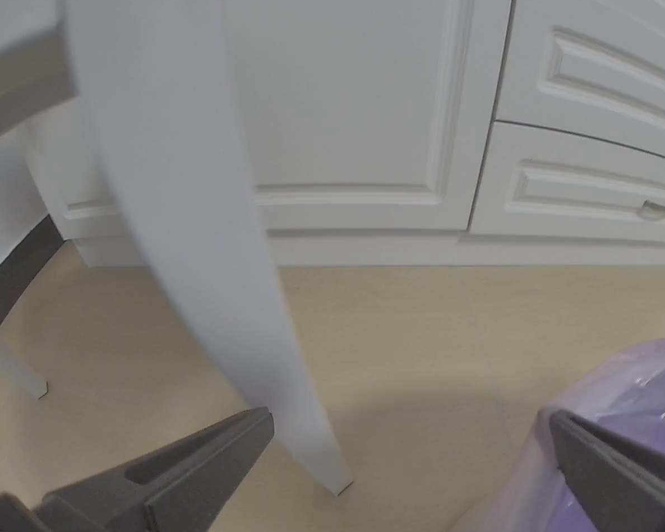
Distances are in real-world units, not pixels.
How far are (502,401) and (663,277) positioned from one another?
56.7cm

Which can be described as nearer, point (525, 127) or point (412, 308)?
point (525, 127)

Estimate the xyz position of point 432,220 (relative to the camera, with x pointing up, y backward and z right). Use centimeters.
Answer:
(7.2, -42.2, 14.9)

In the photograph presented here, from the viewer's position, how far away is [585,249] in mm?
425

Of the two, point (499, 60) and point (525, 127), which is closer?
point (499, 60)

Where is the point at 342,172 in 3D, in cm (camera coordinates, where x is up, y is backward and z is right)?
(12.8, -39.1, 1.1)

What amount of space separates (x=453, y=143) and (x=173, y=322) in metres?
0.494

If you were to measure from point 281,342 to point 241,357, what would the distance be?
0.012 metres

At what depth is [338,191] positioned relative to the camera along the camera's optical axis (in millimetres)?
414

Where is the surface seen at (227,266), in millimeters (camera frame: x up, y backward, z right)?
(0, -63, -23)

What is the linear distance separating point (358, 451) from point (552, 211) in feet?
1.478

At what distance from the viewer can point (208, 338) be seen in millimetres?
71

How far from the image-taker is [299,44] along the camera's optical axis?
0.290 meters

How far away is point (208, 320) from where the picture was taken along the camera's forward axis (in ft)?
0.223

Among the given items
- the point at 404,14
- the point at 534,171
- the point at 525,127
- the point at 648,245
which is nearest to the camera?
the point at 404,14

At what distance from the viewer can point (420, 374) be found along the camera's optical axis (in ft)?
1.128

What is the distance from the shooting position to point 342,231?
0.464 meters

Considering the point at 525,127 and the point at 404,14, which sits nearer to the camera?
the point at 404,14

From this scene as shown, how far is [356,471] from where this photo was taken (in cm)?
26.6

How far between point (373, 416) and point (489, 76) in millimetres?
429

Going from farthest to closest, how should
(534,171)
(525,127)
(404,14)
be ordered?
1. (534,171)
2. (525,127)
3. (404,14)

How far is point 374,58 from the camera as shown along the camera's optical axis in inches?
11.40

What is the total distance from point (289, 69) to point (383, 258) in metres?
0.320
